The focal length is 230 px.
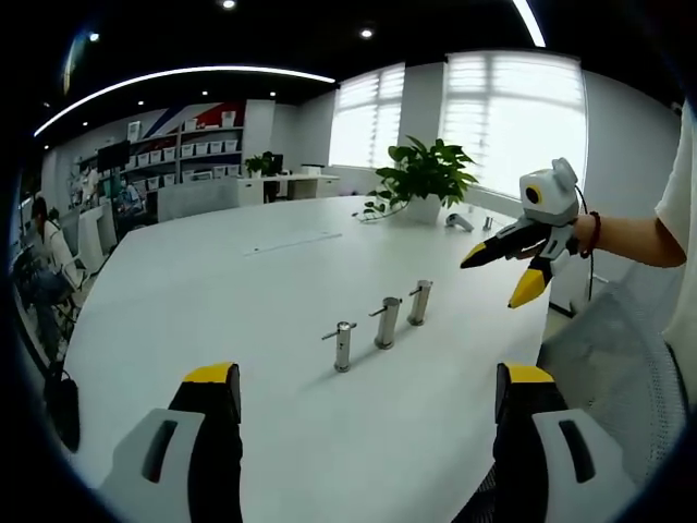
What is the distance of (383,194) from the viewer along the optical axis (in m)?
0.854

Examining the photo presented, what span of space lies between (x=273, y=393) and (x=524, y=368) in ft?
0.708

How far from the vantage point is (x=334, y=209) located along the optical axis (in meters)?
1.001

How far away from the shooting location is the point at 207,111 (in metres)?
3.352

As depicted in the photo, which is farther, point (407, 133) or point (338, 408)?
point (407, 133)

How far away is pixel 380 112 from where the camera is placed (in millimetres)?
2981

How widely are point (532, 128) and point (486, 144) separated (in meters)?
0.578

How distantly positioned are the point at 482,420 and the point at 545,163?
2.412 meters

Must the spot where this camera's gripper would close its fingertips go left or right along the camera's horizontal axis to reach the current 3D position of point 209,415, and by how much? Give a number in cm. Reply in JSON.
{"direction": "left", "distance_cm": 5.7}

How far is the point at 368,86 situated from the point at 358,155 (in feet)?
4.209

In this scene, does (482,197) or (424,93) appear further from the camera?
(424,93)

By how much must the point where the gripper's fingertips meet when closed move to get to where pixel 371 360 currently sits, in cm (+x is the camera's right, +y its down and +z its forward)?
(0.6, 5.2, 13.9)

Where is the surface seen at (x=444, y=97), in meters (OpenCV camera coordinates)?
(0.978, -2.033, 2.115)

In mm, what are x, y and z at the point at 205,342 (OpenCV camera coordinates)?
(-204, 99, 234)

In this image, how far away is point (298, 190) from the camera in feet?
11.836

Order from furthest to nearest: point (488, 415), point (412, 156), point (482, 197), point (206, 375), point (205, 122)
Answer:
point (205, 122) → point (482, 197) → point (412, 156) → point (488, 415) → point (206, 375)

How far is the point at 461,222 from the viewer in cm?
89.7

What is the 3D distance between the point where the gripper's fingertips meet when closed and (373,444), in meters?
0.105

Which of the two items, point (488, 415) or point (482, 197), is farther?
point (482, 197)

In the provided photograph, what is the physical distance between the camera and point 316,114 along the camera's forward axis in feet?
13.660

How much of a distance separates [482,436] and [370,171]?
359.0 centimetres

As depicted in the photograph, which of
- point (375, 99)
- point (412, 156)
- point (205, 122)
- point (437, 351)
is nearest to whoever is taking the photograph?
point (437, 351)

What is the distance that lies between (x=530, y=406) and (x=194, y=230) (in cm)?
88.0

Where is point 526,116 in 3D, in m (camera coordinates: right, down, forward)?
(1.639, -1.510, 1.513)

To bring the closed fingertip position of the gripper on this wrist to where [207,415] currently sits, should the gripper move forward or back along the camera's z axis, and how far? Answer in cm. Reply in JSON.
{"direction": "back", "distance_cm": 6.2}

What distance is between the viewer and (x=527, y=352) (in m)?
0.262

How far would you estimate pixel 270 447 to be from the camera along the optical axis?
0.139m
